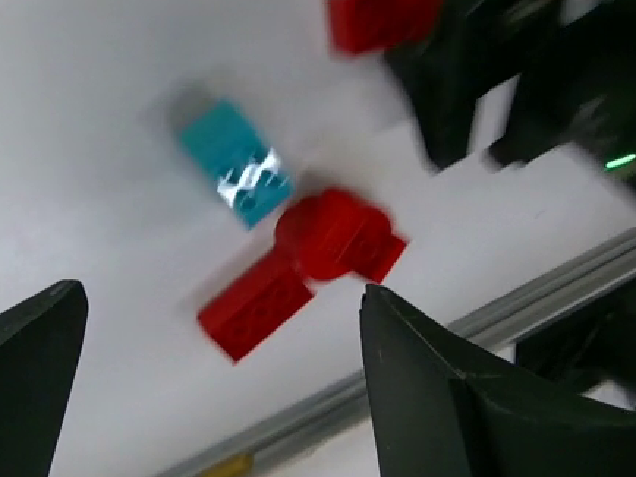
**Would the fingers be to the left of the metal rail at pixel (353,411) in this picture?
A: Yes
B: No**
A

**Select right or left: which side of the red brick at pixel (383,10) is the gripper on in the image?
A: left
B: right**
A

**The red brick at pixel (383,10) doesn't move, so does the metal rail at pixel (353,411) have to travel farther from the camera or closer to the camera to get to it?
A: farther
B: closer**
B

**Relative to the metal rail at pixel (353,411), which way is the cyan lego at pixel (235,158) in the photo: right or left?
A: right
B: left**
B

